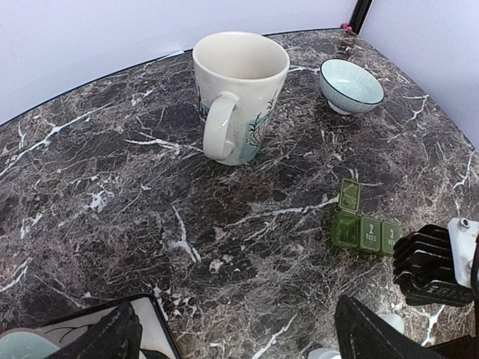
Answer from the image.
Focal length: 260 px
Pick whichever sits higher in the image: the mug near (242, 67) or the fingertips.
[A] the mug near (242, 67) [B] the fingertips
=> A
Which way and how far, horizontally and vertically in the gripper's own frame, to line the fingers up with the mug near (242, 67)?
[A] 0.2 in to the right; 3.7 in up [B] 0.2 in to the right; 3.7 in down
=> A
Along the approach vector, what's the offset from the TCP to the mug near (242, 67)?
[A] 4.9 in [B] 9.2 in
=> B
